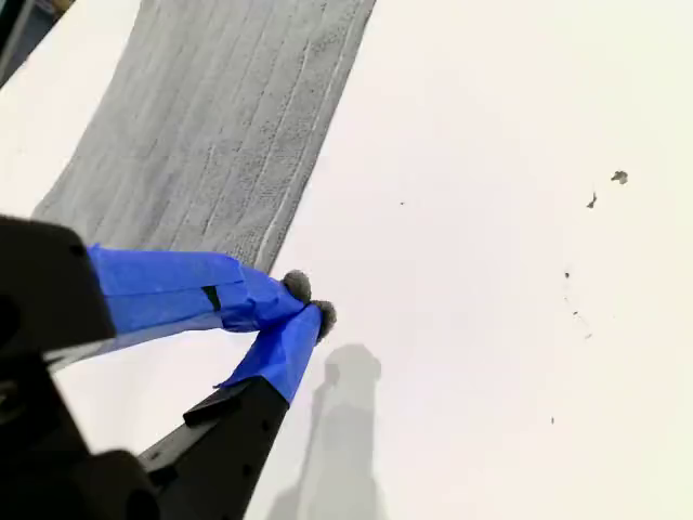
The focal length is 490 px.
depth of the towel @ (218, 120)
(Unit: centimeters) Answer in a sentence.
Along the camera's viewing axis, the towel @ (218, 120) is 27.5 centimeters out.
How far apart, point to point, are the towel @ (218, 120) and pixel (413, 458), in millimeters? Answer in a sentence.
The straight-line distance between the towel @ (218, 120) and pixel (413, 458) is 210 millimeters.
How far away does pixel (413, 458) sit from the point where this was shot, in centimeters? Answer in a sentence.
From the lens, pixel (413, 458) is about 14.7 centimeters away.
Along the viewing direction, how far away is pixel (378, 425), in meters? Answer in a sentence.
The z-distance from the camera to pixel (378, 425) is 0.157 meters.
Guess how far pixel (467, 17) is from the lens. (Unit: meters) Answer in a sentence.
The camera sees pixel (467, 17) at a depth of 0.195 meters.
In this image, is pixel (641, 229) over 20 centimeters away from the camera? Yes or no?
No
